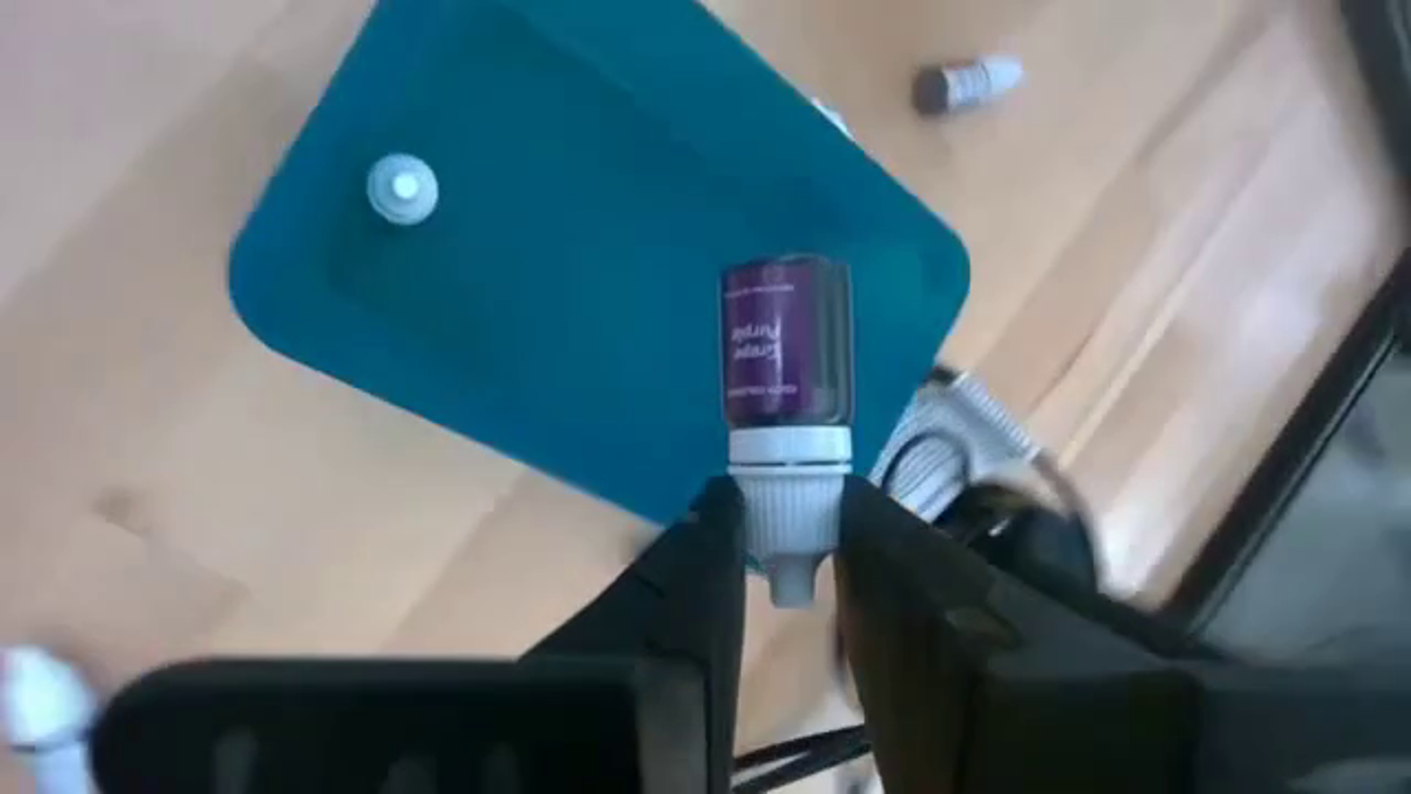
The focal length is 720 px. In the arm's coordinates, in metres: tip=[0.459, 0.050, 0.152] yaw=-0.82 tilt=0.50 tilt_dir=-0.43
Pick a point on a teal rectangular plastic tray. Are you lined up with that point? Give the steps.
Teal rectangular plastic tray: pixel (640, 164)
Where the gripper would land: (533, 378)
Error right in the picture: about 0.038 m
Error up in the picture: about 0.074 m
Picture right, in the arm's axes = (cos(yaw), sin(yaw)) = (cos(-0.82), sin(-0.82)) = (0.682, -0.731)
Picture up, in the arm's axes = (-sin(yaw), cos(yaw)) = (0.731, 0.682)
Move = error right * picture right + error up * picture up = 0.038 * (0.682, -0.731) + 0.074 * (0.731, 0.682) = (0.080, 0.023) m
Goal = tip + move = (0.459, 0.050) + (0.080, 0.023) = (0.539, 0.073) m
Distance to move = sqrt(0.080^2 + 0.023^2) = 0.083 m
Lined up (within 0.02 m)? 0.083 >= 0.02, so no
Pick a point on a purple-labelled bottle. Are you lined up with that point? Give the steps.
Purple-labelled bottle: pixel (785, 296)
Where the gripper would land: (533, 378)
Error right in the picture: about -0.003 m
Error up in the picture: about 0.034 m
Picture right, in the arm's axes = (cos(yaw), sin(yaw)) = (cos(-0.82), sin(-0.82)) = (0.682, -0.731)
Picture up, in the arm's axes = (-sin(yaw), cos(yaw)) = (0.731, 0.682)
Move = error right * picture right + error up * picture up = -0.003 * (0.682, -0.731) + 0.034 * (0.731, 0.682) = (0.023, 0.025) m
Goal = tip + move = (0.459, 0.050) + (0.023, 0.025) = (0.482, 0.075) m
Distance to move = sqrt(0.023^2 + 0.025^2) = 0.034 m
Lined up (within 0.02 m)? 0.034 >= 0.02, so no
